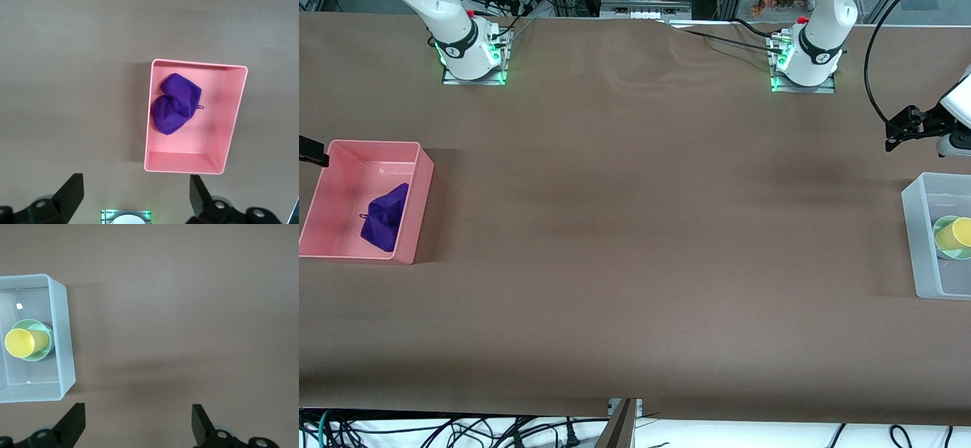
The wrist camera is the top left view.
Planning a pinch grasp: is the cloth at (175, 109) narrower than the 20cm finger gap?
yes

length the cloth at (175, 109) please
Tell me briefly.
Roughly 17.7cm.

What's the camera depth reading for the cloth at (175, 109)? Tell me briefly.
Depth: 53.4cm.

